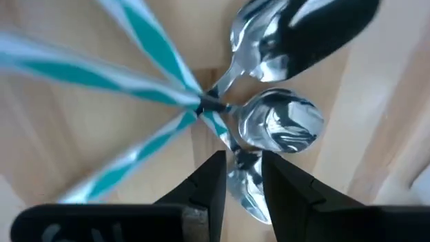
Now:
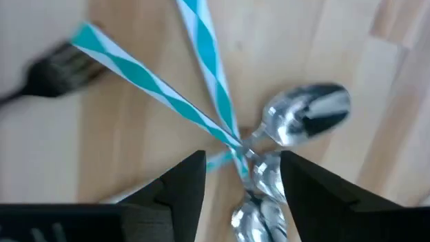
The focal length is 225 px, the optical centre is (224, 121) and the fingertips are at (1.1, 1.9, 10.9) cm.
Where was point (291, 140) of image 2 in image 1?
[278, 73]
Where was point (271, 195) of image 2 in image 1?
[267, 150]
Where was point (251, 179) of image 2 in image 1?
[235, 137]
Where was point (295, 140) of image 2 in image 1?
[286, 76]
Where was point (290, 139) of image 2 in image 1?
[277, 71]
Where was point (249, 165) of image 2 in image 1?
[227, 122]
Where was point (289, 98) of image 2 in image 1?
[262, 12]
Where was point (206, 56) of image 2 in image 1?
out of view
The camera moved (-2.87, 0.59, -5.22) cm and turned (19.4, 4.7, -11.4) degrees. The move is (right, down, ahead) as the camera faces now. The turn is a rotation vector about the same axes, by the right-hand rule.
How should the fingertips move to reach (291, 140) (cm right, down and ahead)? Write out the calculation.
Same point in image 1: (278, 73)
Lens distortion: small
Without the rotation = (278, 73) rotated by (-19.4, -4.7, 11.4) degrees = (259, 159)
Parallax in x = 259 - 291 = -32 px
Pixels from centre = 259 - 224 = 35 px
Depth = (focal length × move right - pixels from centre × move ahead) / parallax = (225 × (-2.87) - 35 × (-5.22)) / (-32) = (-645.75 - (-182.7)) / (-32) = -463.05 / (-32) = 14.5 cm
Right of the camera = (x - centre x) × depth / focal length = (291 - 224) × 14.5 / 225 = 4.3 cm
Down from the camera = (y - centre y) × depth / focal length = (140 - 121) × 14.5 / 225 = 1.2 cm
From the fingertips = (right, down, depth) - fingertips = (4.3, 1.2, 14.5) - (1.1, 1.9, 10.9) = (3.2, -0.7, 3.6) cm
Would closing now pinch that exact spot? no
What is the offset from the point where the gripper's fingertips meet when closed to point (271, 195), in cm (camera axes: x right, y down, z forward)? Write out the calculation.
Same point in image 1: (267, 150)
Lens distortion: small
Without the rotation = (267, 150) rotated by (-19.4, -4.7, 11.4) degrees = (237, 240)
Parallax in y = 240 - 195 = 45 px
Pixels from centre = 240 - 121 = 119 px
Depth = (focal length × move down - pixels from centre × move ahead) / parallax = (225 × 0.59 - 119 × (-5.22)) / 45 = (132.75 - (-621.18)) / 45 = 753.93 / 45 = 16.8 cm
Right of the camera = (x - centre x) × depth / focal length = (271 - 224) × 16.8 / 225 = 3.5 cm
Down from the camera = (y - centre y) × depth / focal length = (195 - 121) × 16.8 / 225 = 5.5 cm
From the fingertips = (right, down, depth) - fingertips = (3.5, 5.5, 16.8) - (1.1, 1.9, 10.9) = (2.4, 3.6, 5.9) cm
Would closing now pinch that exact spot? no
